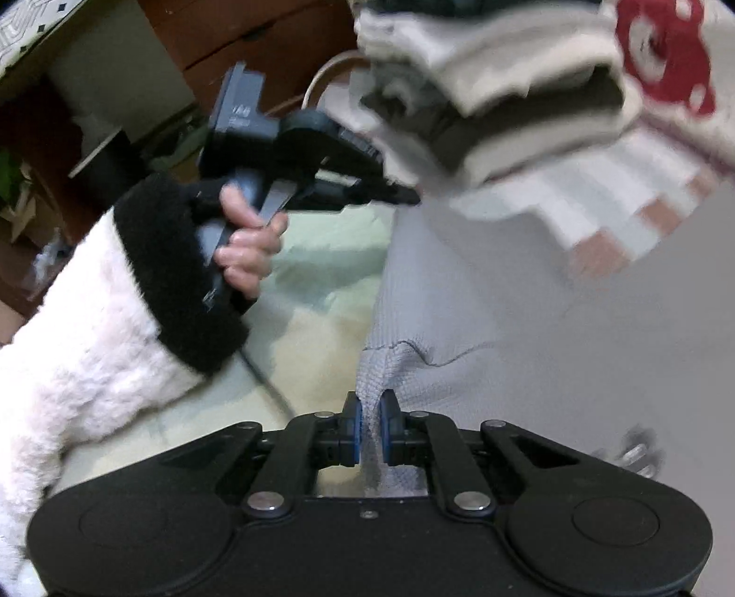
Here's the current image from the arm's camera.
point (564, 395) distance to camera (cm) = 26.4
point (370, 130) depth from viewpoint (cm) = 63.5
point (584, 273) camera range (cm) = 32.6
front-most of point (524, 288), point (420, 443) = point (420, 443)
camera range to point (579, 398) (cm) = 25.8
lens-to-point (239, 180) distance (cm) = 23.8
